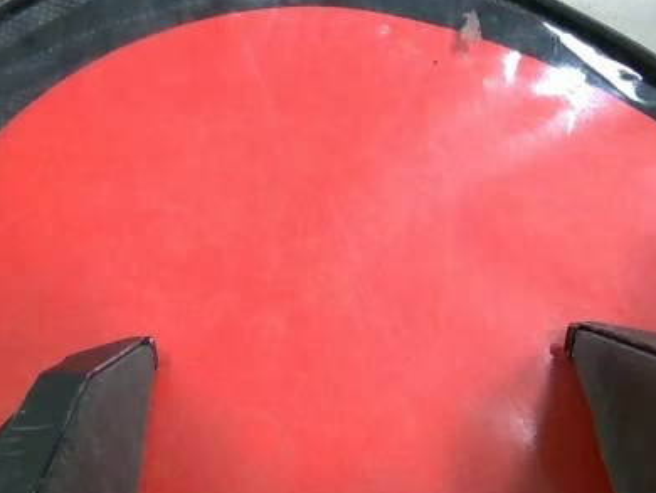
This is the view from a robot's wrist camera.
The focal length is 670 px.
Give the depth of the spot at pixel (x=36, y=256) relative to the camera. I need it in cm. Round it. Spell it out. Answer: Eleven centimetres
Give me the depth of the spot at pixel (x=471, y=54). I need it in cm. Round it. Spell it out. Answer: Fourteen centimetres
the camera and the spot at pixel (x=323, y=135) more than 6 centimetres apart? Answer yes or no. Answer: Yes
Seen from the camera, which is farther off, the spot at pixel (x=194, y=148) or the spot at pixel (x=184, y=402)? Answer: The spot at pixel (x=194, y=148)
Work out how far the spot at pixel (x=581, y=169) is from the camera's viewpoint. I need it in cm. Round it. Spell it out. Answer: Thirteen centimetres
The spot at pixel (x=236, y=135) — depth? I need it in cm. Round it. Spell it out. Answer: Thirteen centimetres
